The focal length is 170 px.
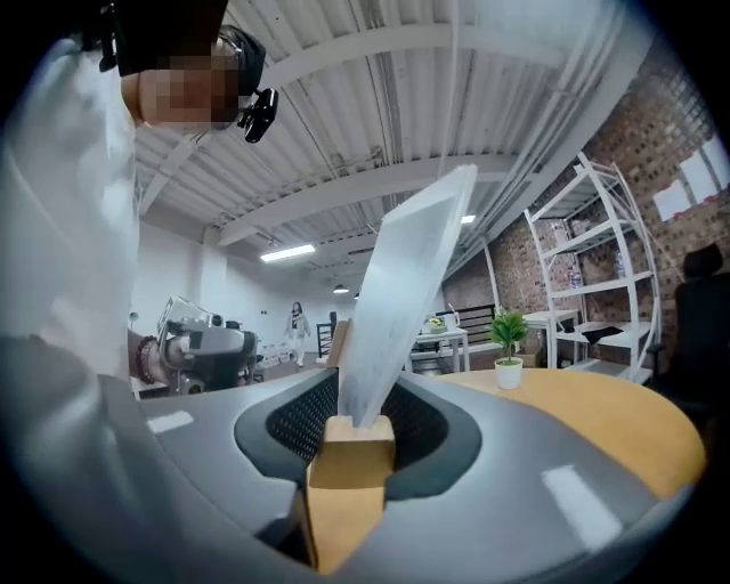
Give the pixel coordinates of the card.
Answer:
(410,285)

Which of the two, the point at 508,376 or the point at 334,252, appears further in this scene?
the point at 334,252

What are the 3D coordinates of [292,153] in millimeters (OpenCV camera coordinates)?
(-876, -1655, 1752)

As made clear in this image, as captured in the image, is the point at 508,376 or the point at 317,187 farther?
the point at 317,187

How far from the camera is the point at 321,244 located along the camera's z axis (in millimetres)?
4379

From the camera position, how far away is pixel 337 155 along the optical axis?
189.3cm

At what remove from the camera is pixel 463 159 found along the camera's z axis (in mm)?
1845

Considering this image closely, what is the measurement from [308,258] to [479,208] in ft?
14.432

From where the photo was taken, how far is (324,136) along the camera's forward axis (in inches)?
62.46

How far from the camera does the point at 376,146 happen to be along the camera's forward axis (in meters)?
1.800

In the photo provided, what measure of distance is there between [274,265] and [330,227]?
7.970 ft

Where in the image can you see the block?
(349, 456)

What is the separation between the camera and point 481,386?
22.67 inches

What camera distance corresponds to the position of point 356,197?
89.54 inches

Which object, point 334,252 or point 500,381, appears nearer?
point 500,381

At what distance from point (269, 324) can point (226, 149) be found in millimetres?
4140

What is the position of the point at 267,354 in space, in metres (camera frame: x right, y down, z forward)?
(-2.526, 1.815, 4.058)

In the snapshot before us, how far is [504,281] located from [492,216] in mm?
1393

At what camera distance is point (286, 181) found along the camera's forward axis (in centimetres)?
221.5
